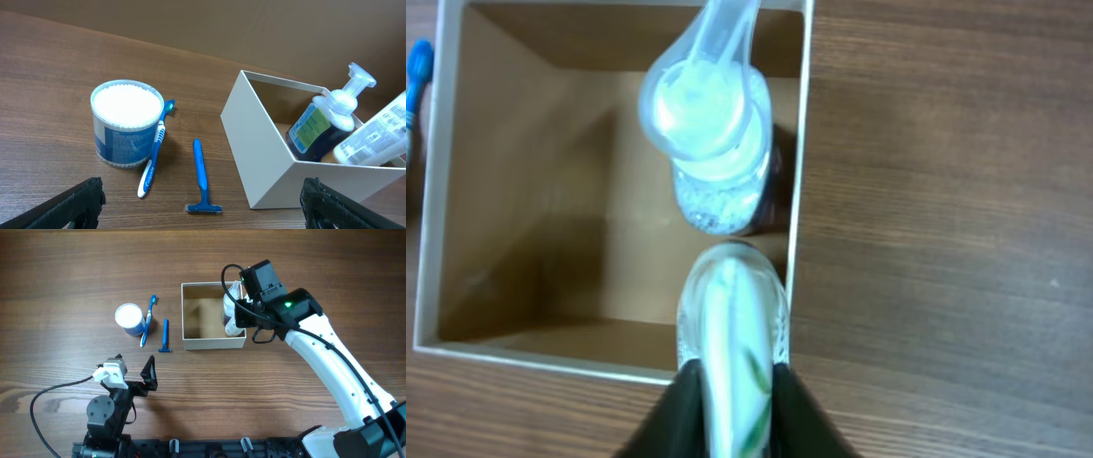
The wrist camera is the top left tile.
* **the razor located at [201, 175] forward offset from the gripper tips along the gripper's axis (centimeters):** 14
